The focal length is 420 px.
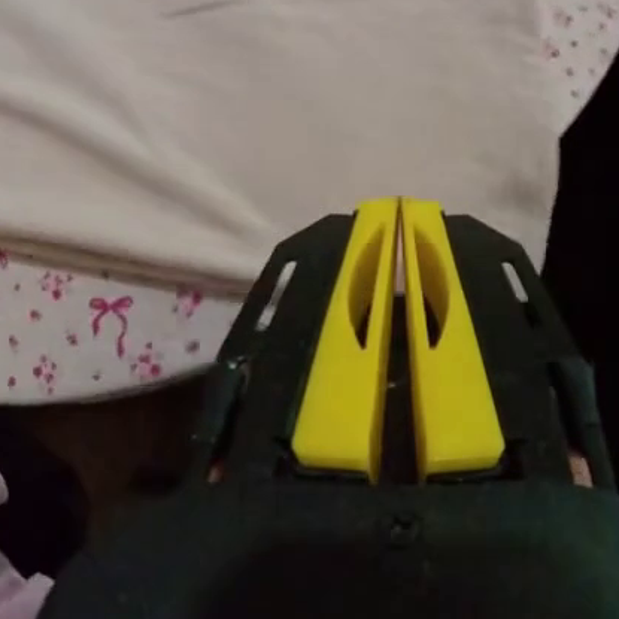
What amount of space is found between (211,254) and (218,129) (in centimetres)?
9.0

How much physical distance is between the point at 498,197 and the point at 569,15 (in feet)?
0.738

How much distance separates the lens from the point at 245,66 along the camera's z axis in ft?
0.911

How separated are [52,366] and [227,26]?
11.35 inches

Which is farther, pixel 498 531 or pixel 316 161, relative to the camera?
pixel 316 161

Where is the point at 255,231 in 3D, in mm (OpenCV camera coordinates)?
(-36, -50, 273)

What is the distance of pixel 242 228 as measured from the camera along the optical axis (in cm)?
27.4

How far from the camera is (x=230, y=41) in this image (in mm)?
278

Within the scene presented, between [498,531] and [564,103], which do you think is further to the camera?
[564,103]

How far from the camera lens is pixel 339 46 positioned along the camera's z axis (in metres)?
0.276

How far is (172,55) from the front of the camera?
27.8 cm

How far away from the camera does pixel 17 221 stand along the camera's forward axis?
280 millimetres

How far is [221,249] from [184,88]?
126 millimetres

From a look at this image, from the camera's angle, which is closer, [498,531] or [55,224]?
[498,531]

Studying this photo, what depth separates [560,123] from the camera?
0.278 metres

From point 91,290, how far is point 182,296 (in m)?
0.070

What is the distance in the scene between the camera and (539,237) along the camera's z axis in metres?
0.269

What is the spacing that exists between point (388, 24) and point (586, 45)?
20.1 centimetres

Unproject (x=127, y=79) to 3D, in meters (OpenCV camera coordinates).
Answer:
(-0.148, -0.165, 0.279)

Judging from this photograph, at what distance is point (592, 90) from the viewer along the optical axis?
0.279m

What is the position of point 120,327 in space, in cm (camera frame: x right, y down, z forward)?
(-13.3, 1.7, 28.7)
